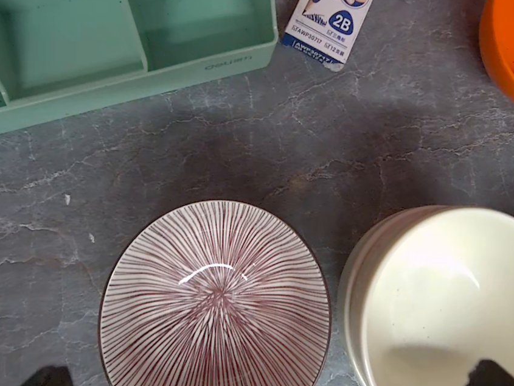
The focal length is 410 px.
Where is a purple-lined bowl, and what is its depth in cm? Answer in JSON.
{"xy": [216, 326], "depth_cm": 24.4}
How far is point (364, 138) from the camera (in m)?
0.30
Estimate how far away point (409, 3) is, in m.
0.31
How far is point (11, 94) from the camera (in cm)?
23.9
